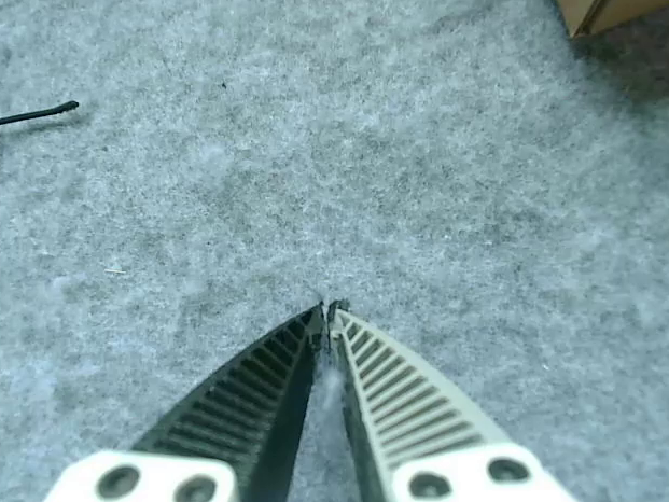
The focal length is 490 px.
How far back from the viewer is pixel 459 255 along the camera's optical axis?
0.432 ft

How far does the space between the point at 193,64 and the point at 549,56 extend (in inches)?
4.03

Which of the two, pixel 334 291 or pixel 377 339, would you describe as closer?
pixel 377 339

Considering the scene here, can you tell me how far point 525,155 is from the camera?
130mm

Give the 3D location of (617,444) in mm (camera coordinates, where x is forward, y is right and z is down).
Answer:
(122, 71, 48)

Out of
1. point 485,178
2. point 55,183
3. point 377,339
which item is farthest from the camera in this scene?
point 55,183

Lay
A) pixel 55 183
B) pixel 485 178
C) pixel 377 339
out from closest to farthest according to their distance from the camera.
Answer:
pixel 377 339, pixel 485 178, pixel 55 183

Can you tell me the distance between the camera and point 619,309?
124 millimetres

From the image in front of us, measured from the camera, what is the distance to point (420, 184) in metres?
0.134

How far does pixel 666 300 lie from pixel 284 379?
0.316 feet

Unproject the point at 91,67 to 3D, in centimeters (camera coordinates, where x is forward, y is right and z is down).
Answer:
(15.6, -7.8, -5.9)

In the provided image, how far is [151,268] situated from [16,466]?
0.253ft

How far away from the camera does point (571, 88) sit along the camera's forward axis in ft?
0.421

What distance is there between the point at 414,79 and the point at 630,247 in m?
0.072

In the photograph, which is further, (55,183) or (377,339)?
(55,183)

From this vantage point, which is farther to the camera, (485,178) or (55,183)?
(55,183)

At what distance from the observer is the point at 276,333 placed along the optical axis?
117 millimetres

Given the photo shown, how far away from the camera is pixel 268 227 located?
0.142 m

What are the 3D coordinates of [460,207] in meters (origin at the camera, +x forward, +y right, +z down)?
(0.132, 0.034, -0.012)

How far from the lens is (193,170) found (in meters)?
0.147

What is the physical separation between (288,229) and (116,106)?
0.225ft

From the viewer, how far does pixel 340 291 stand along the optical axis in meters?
0.137
